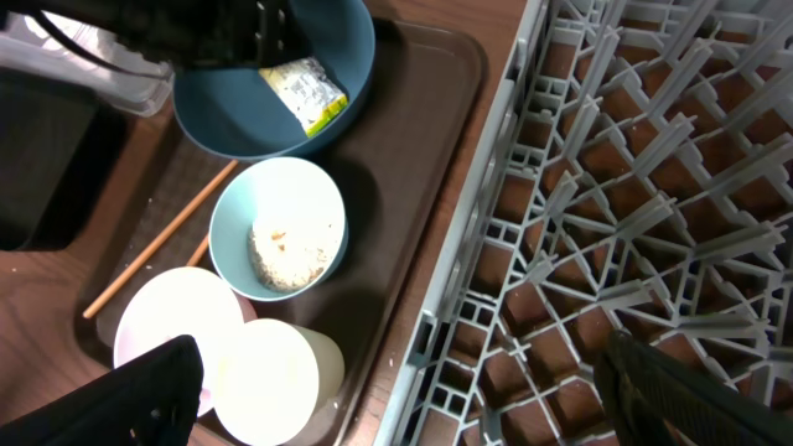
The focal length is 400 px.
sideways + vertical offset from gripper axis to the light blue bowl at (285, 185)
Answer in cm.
It's 9.6 centimetres left and 4.7 centimetres down in the gripper's frame.

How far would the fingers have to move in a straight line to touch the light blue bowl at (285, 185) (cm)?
About 28.4 centimetres straight-line.

